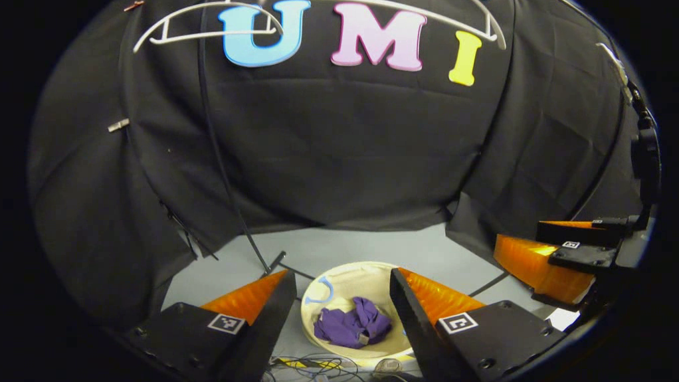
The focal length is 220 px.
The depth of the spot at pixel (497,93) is 700 mm.
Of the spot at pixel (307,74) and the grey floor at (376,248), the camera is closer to the spot at pixel (307,74).
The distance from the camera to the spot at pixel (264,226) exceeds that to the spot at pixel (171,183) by 364 mm.
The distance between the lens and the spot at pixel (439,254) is 1209 mm.
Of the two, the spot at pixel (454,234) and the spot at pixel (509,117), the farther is the spot at pixel (454,234).
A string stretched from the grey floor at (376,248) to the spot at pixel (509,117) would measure 1101 mm.
